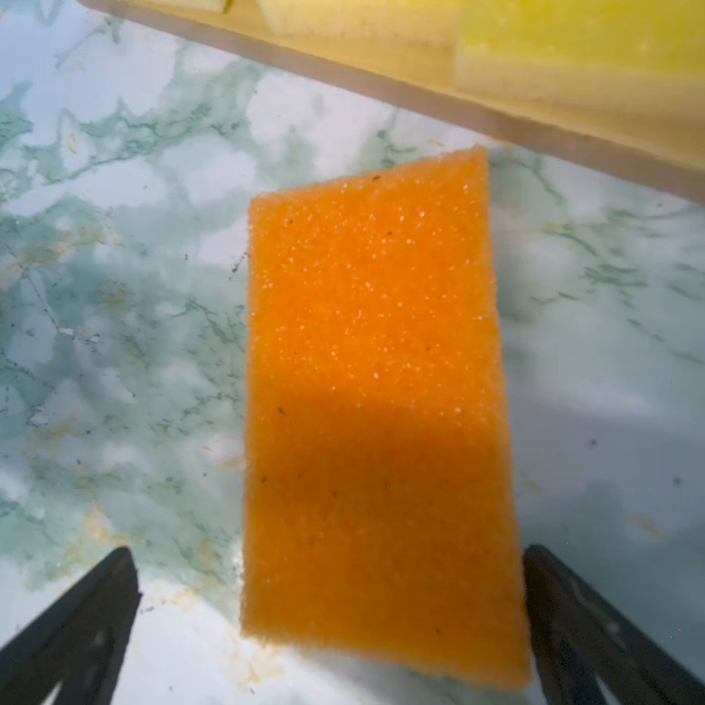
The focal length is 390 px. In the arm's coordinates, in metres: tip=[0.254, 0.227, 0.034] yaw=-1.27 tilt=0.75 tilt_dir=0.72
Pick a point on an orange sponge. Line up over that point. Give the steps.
Orange sponge: pixel (378, 397)
Going straight down, the gripper lands at: (324, 565)
Offset right in the image ≈ 0.015 m
Offset up in the image ≈ 0.037 m
Image right, in the arm's axes = (cos(yaw), sin(yaw)) = (cos(-1.27), sin(-1.27)) = (0.296, -0.955)
Image up, in the arm's axes = (-sin(yaw), cos(yaw)) = (0.955, 0.296)
Move = offset right × image right + offset up × image up = 0.015 × (0.296, -0.955) + 0.037 × (0.955, 0.296) = (0.040, -0.003) m
New position = tip + move = (0.254, 0.227) + (0.040, -0.003) = (0.294, 0.224) m
Distance to move = √(0.040² + (-0.003)²) = 0.040 m
Lined up to begin with (within 0.02 m)? 0.040 ≥ 0.02, so no
